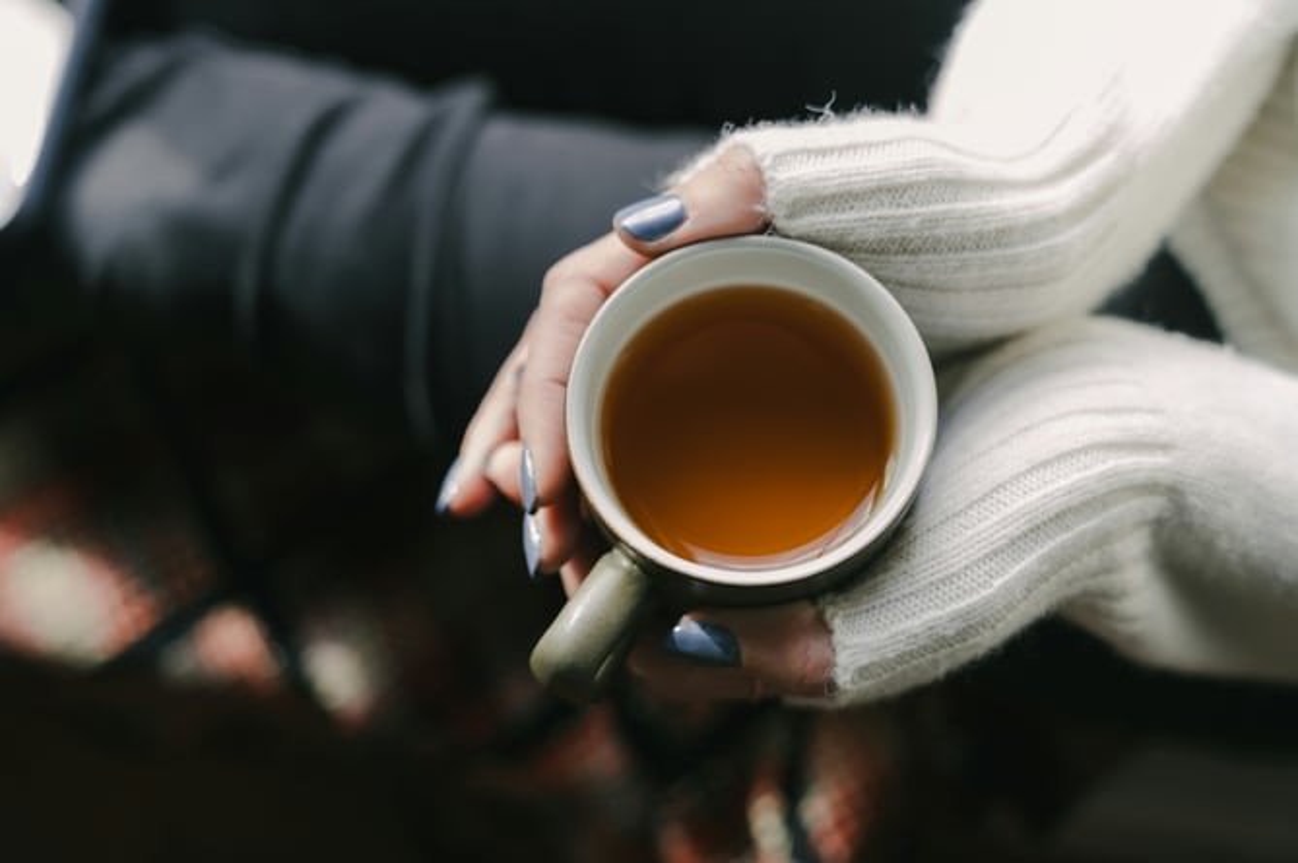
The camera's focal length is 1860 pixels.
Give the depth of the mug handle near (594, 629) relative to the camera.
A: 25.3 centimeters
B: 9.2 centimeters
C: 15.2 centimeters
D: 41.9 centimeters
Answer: D: 41.9 centimeters
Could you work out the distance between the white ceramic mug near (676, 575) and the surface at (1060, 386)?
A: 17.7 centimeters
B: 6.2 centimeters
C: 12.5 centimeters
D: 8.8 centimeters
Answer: C: 12.5 centimeters
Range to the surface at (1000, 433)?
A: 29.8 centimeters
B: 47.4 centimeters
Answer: B: 47.4 centimeters
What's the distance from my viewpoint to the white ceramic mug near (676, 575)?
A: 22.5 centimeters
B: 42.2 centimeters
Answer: B: 42.2 centimeters
